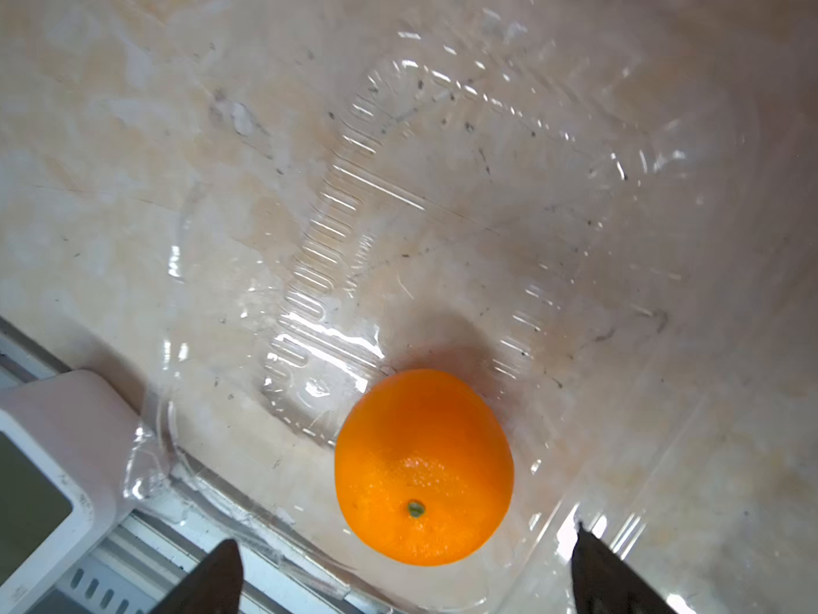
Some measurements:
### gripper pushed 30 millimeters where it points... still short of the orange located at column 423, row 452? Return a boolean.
true

